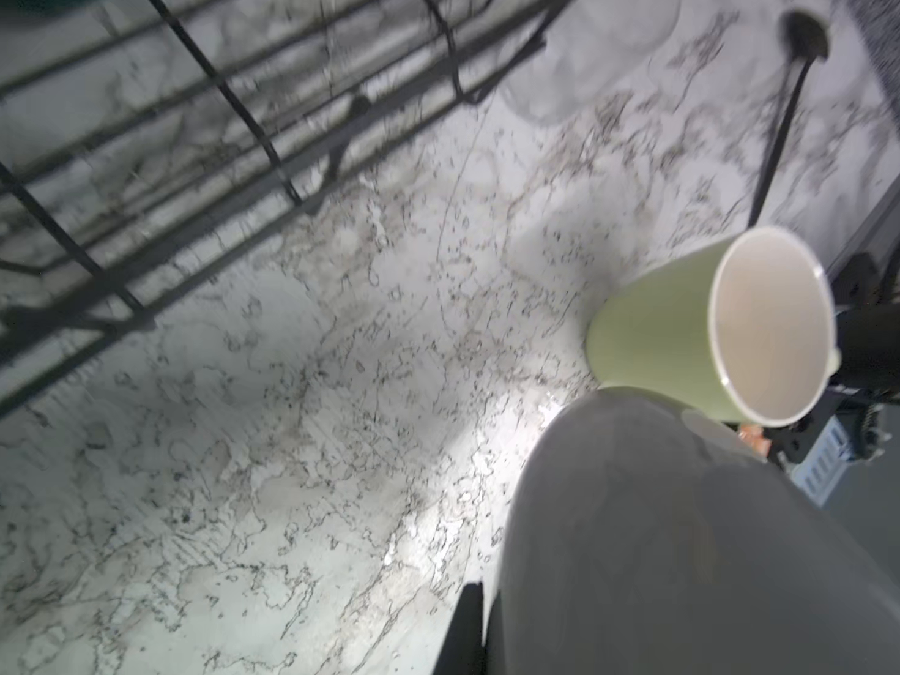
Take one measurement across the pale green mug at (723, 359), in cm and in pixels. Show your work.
Actual size ≈ 7.3 cm
Edges: (682, 257), (748, 421)
Size in the image = √((748 - 682)² + (421 - 257)²) = 177 px
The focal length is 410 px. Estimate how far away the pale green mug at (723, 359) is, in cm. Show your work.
Distance = focal length × actual size / size in the image = 410 × 7.3 / 177 = 16.9 cm
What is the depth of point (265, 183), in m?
0.188
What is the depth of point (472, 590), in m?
0.090
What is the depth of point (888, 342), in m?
0.274
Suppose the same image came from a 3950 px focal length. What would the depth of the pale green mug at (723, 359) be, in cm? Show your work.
Distance = focal length × actual size / size in the image = 3950 × 7.3 / 177 = 162.9 cm
